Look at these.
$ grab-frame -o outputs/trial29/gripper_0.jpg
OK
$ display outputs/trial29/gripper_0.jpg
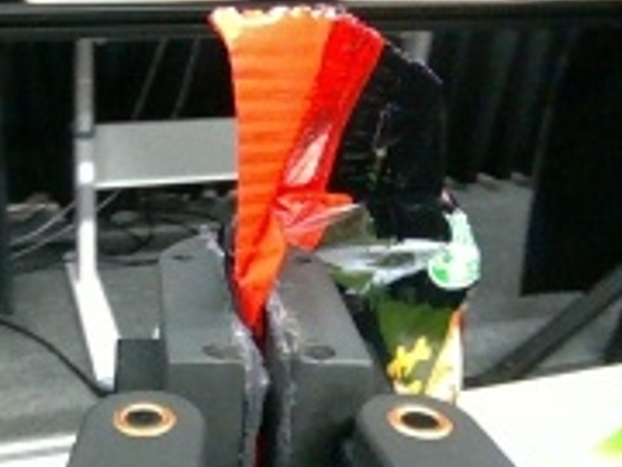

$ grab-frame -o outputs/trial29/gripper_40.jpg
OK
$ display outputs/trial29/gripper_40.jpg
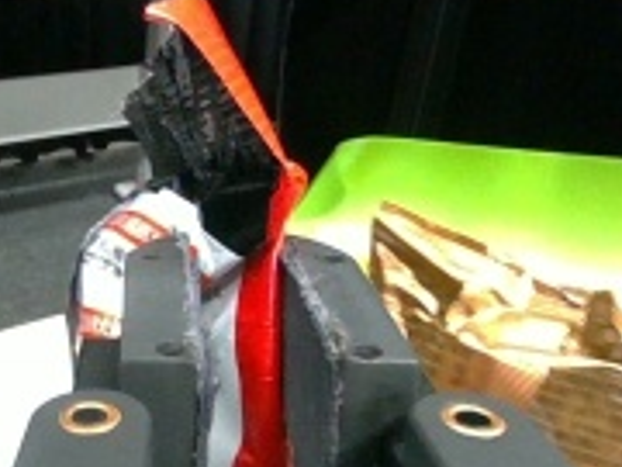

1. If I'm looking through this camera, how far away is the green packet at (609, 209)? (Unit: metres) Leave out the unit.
0.22
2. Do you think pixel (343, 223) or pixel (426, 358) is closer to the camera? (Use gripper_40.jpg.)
pixel (426, 358)
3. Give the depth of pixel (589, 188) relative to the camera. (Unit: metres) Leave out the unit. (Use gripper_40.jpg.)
0.22
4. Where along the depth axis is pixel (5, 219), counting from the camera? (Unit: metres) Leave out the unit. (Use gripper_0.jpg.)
1.31
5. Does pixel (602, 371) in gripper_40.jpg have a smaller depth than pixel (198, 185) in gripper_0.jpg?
yes
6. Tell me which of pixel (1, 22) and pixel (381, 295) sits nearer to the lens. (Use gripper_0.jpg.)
pixel (381, 295)
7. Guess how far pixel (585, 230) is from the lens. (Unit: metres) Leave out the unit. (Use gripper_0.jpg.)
1.55
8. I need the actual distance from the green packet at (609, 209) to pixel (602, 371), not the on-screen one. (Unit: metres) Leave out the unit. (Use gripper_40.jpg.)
0.05
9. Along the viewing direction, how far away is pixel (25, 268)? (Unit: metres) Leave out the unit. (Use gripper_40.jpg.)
1.63
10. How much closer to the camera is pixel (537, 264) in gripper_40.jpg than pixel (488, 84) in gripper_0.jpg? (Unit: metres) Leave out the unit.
2.05
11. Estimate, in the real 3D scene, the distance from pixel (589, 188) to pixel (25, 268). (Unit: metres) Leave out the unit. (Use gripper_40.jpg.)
1.59
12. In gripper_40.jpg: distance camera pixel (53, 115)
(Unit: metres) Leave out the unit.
1.66
